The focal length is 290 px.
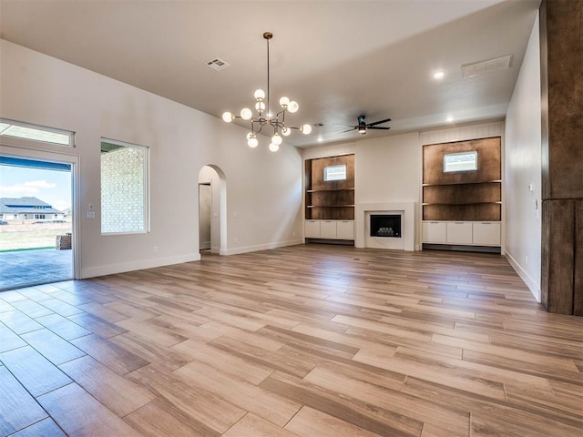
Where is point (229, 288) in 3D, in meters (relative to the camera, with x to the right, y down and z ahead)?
(-0.90, 1.00, 4.18)

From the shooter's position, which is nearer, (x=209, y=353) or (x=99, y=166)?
(x=209, y=353)

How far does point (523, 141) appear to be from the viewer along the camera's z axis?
4629 mm

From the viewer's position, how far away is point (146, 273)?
524 cm

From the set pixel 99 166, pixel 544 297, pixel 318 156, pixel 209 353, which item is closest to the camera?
pixel 209 353

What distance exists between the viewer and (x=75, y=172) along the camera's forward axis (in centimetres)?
473

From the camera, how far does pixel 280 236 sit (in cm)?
937

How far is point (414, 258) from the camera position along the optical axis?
274 inches

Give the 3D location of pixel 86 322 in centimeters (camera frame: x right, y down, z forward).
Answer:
(-202, 103, 287)

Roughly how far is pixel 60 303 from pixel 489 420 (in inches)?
168

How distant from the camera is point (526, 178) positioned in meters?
4.30

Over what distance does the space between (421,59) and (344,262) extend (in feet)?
13.0

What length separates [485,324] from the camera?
2.75 m

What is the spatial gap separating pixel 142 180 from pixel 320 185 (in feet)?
20.1

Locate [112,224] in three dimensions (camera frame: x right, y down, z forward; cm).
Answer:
(-329, 11, 536)

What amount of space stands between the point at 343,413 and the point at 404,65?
4997 mm

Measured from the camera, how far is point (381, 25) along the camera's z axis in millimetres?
3701

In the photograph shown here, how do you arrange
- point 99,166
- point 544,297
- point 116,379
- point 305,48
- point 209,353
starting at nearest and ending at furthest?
point 116,379 → point 209,353 → point 544,297 → point 305,48 → point 99,166

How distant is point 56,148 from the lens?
178 inches

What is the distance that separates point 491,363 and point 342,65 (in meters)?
4.43

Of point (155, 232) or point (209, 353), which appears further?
point (155, 232)

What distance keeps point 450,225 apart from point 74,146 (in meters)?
8.73
